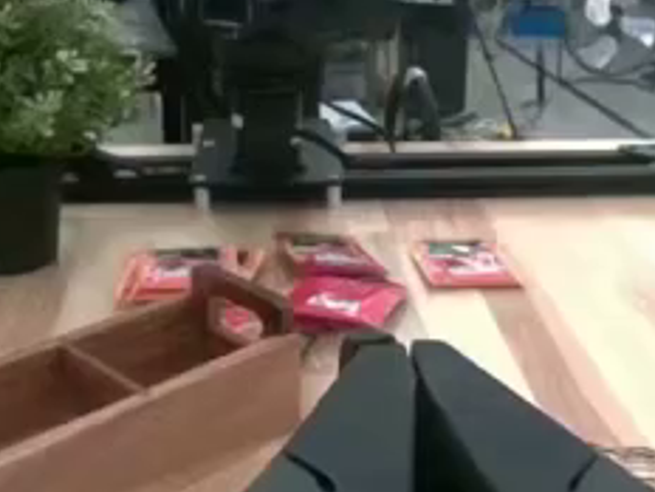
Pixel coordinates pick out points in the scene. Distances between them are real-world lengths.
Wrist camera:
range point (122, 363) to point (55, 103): 18 centimetres
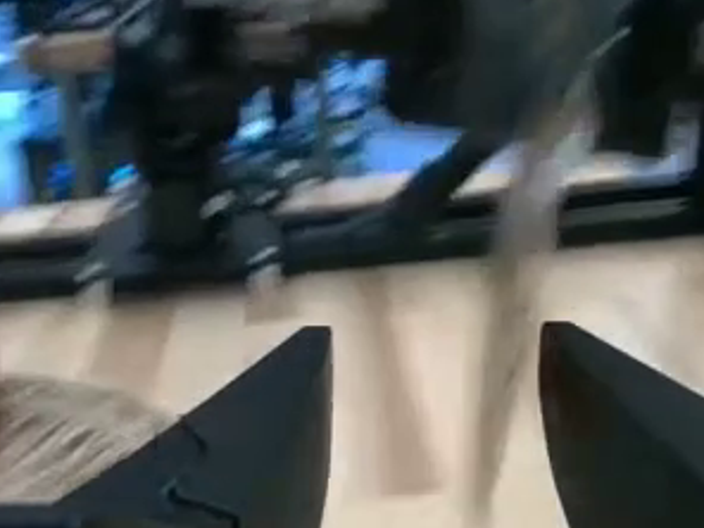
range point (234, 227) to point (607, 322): 24 centimetres
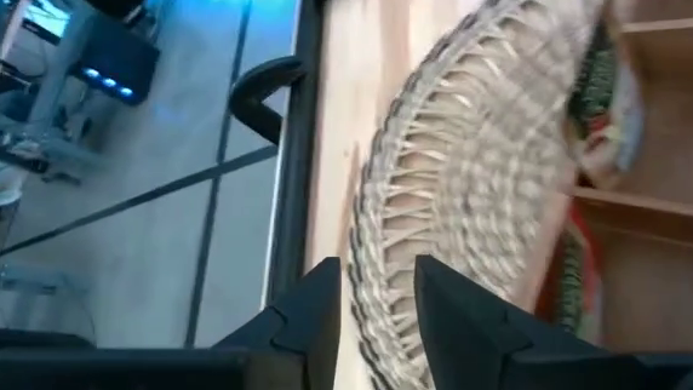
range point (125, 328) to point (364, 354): 223 centimetres
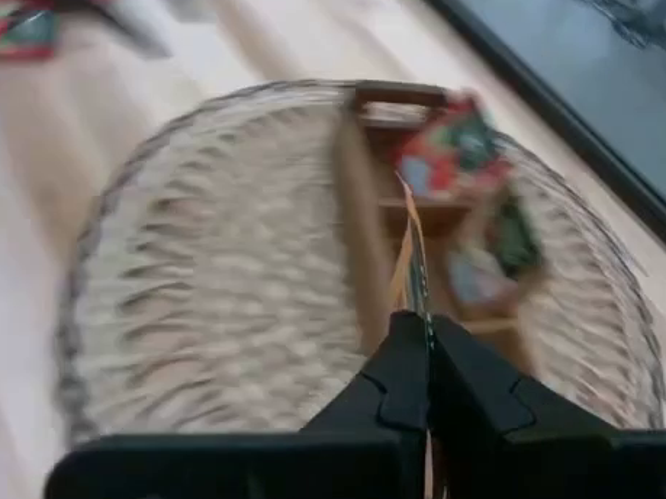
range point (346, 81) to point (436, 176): 14 centimetres
